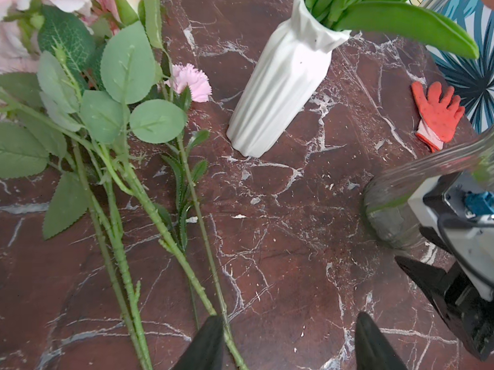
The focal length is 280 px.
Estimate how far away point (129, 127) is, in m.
0.213
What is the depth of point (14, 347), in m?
0.199
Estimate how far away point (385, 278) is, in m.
0.373
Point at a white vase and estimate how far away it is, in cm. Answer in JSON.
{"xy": [292, 65], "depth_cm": 23.8}
